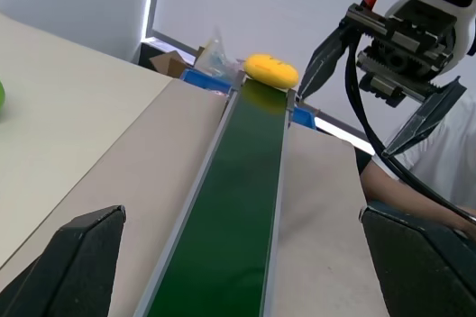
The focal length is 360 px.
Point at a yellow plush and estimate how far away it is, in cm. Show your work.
Position in the image: (262, 67)
Edges: (265, 83), (277, 60)
Size in pixels = sqrt((277 - 265)^2 + (83 - 60)^2) = 26 px
True size: about 4.7 cm
Depth = focal length * true size / size in pixels = 360 * 4.7 / 26 = 65.1 cm
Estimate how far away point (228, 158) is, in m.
0.41
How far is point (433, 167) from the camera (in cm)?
101.6
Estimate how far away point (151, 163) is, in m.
0.47
